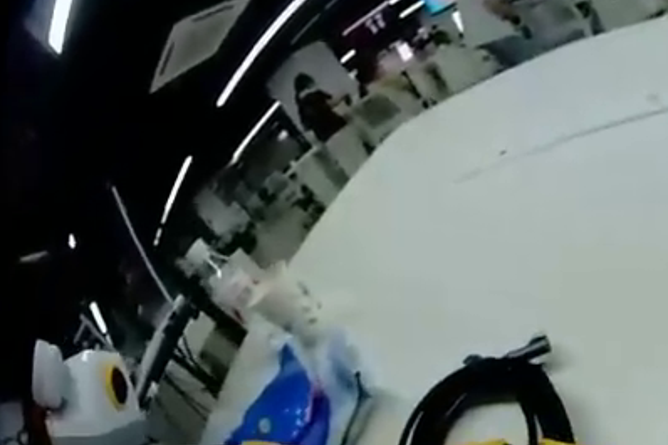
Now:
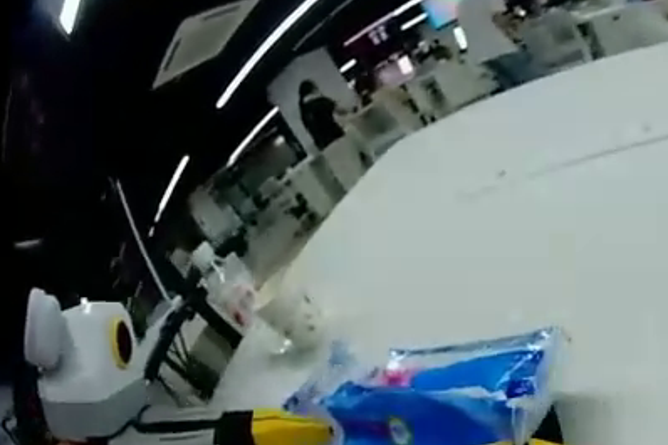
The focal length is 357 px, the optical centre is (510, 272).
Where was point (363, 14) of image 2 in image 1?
[358, 5]
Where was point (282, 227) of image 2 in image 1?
[290, 219]
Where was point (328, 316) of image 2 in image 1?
[327, 308]
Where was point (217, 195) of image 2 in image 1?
[222, 193]
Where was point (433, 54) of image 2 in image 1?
[433, 40]
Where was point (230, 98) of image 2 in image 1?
[230, 96]
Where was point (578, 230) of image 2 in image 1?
[578, 210]
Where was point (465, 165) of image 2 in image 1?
[464, 148]
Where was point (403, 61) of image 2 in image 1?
[403, 48]
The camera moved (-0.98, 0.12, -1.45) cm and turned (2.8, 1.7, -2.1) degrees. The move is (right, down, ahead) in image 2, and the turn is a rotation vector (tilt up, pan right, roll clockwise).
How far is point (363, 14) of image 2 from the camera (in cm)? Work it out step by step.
Same point in image 1: (358, 5)
Lens distortion: too large to triangulate
Estimated depth ≈ 345.3 cm
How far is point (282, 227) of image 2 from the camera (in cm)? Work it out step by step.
Same point in image 1: (290, 219)
Lens distortion: too large to triangulate
Estimated depth ≈ 379.5 cm
